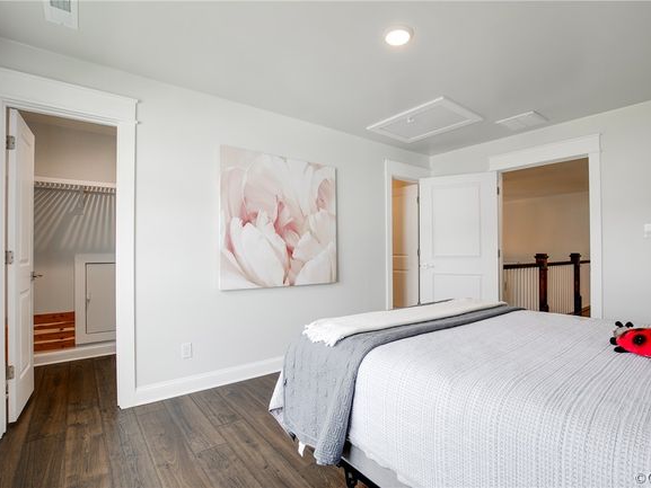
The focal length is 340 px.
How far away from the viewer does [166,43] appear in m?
2.14

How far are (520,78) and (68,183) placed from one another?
4181 mm

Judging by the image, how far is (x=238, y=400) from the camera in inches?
99.4

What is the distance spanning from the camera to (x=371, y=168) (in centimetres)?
388

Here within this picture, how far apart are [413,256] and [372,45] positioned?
9.42ft

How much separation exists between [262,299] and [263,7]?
2154 millimetres

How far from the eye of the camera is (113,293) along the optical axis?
149 inches

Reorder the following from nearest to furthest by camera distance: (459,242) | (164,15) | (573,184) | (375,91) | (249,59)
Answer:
(164,15)
(249,59)
(375,91)
(459,242)
(573,184)

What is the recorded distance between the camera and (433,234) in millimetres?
4124

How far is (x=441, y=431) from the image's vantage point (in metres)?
1.06

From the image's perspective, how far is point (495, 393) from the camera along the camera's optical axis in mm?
1004

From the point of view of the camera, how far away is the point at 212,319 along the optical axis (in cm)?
283

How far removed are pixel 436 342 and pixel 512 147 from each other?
3.04 m

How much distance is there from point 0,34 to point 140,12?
929 mm

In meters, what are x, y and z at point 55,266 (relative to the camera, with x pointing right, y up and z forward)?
(-2.72, -0.23, 3.63)

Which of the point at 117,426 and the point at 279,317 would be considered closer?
the point at 117,426

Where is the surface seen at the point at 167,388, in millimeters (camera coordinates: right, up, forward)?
(-1154, -1061, 2595)

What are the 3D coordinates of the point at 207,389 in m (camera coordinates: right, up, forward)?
(-0.92, -1.13, 2.74)

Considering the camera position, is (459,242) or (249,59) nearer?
(249,59)

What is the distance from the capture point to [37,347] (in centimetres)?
343

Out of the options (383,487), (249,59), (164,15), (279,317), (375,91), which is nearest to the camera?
(383,487)

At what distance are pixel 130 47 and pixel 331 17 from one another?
1284mm

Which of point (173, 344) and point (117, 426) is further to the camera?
point (173, 344)
